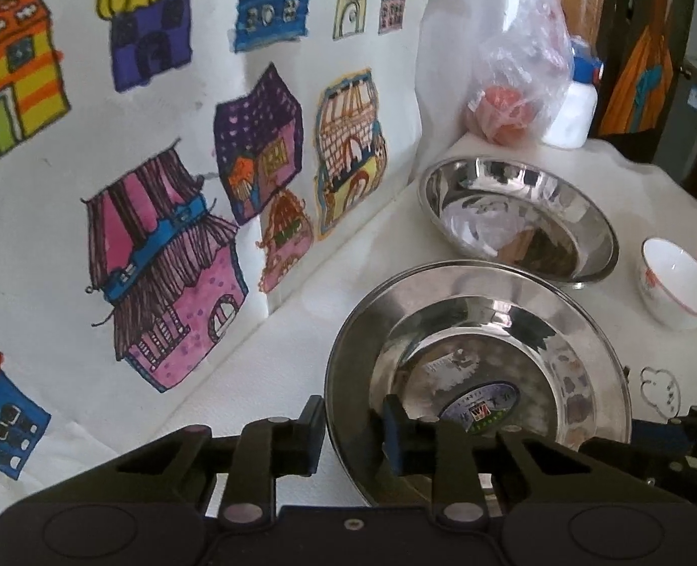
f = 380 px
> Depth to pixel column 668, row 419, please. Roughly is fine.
17 cm
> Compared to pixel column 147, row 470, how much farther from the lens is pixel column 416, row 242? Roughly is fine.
20 cm
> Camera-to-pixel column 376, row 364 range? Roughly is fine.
17 cm
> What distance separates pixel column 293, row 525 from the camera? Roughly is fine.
5 cm
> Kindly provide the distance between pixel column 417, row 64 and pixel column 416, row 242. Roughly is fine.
15 cm
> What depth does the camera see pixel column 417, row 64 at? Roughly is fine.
27 cm
